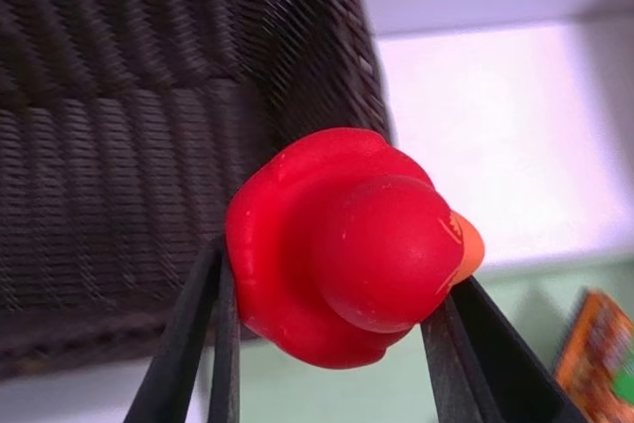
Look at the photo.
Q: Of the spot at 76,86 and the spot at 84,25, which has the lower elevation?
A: the spot at 76,86
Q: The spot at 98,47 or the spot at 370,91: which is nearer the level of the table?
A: the spot at 98,47
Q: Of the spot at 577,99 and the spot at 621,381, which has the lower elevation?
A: the spot at 577,99
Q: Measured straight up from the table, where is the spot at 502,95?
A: 0.0 cm
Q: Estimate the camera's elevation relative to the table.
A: 31.2 cm
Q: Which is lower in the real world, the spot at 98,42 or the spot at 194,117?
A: the spot at 194,117
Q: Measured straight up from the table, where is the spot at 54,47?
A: 6.2 cm
